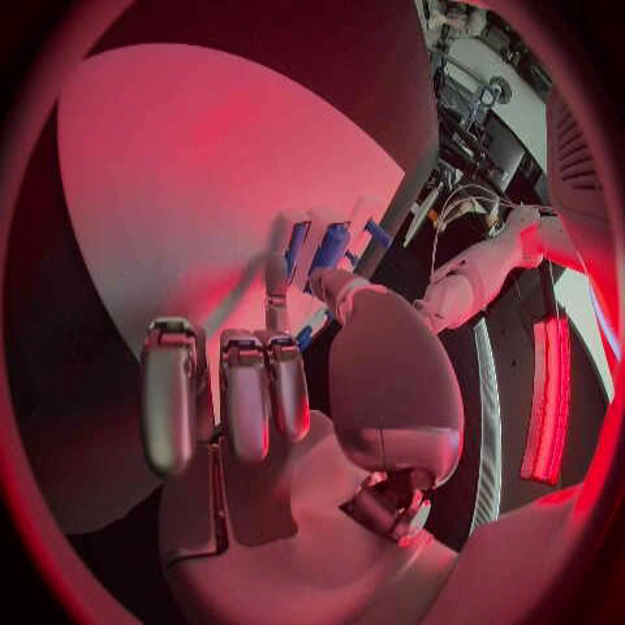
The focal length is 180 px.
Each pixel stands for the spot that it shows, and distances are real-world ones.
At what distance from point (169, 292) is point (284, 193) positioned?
86 mm

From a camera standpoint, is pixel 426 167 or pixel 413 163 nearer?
pixel 413 163

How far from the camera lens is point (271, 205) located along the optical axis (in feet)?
0.34

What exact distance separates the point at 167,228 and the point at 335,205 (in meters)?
0.14

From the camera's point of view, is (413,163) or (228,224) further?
(413,163)

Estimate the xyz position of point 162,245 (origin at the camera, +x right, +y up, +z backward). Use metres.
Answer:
(-0.068, 0.025, -0.062)

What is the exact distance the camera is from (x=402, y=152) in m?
0.20

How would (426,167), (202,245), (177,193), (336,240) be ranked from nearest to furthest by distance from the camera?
(177,193)
(202,245)
(336,240)
(426,167)

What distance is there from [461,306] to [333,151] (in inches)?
13.19

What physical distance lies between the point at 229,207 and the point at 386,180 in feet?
0.76

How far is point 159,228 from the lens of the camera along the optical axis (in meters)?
0.06

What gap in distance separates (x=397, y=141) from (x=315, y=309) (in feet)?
0.85

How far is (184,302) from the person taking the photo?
9.1 centimetres

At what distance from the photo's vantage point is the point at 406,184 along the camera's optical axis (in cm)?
30.8

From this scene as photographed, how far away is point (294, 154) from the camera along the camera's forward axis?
0.09m

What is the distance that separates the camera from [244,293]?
0.14 metres

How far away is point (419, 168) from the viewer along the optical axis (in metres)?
0.32

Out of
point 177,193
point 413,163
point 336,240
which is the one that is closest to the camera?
point 177,193

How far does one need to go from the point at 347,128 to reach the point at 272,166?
0.07 metres

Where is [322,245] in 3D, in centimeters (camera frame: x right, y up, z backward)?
(1.2, 4.6, -14.6)

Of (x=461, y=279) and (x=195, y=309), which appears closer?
(x=195, y=309)

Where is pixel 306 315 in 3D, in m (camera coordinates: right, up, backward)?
(-0.002, -0.006, -0.311)

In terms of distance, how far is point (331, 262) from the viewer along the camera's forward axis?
154 millimetres
